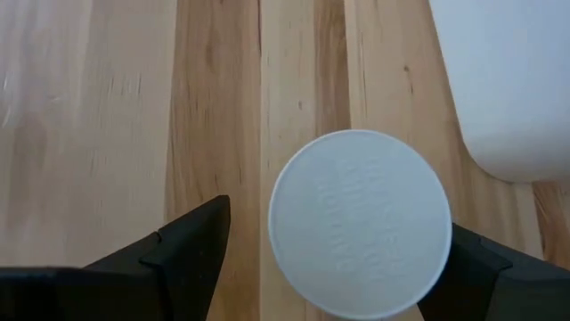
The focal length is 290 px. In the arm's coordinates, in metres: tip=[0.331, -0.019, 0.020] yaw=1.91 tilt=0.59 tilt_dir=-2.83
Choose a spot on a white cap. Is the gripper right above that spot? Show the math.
White cap: at (361, 224)
Spot straight below the gripper: (313, 212)
Error right in the picture ≈ 0.009 m
Error up in the picture ≈ -0.005 m
Picture right, in the arm's axes = (cos(yaw), sin(yaw)) = (cos(1.91), sin(1.91)) = (-0.333, 0.943)
Picture up, in the arm's axes = (-sin(yaw), cos(yaw)) = (-0.943, -0.333)
Move = error right * picture right + error up * picture up = 0.009 * (-0.333, 0.943) + (-0.005) * (-0.943, -0.333) = (0.002, 0.010) m
Goal = tip + move = (0.331, -0.019) + (0.002, 0.010) = (0.333, -0.009) m
Length of the move = sqrt(0.002^2 + 0.010^2) = 0.010 m
Lined up (within 0.02 m)? 0.010 < 0.02, so yes
